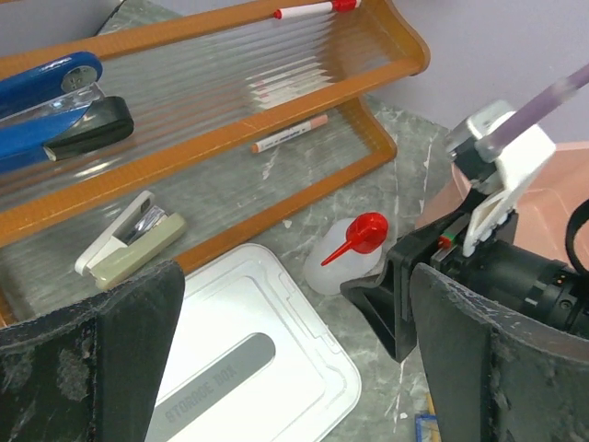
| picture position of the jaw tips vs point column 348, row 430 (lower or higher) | higher |
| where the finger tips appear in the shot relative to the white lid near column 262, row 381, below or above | above |
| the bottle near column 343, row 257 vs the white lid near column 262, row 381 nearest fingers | the bottle |
